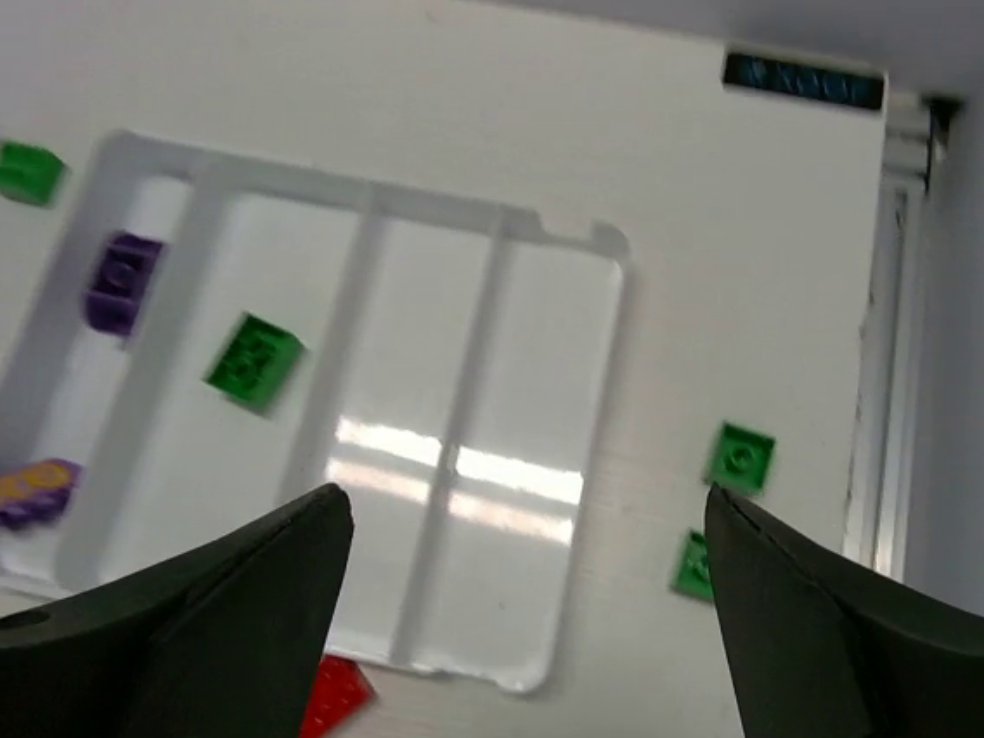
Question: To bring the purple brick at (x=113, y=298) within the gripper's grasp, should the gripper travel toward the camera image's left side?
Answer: yes

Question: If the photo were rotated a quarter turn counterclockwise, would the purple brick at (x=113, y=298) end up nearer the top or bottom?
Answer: bottom

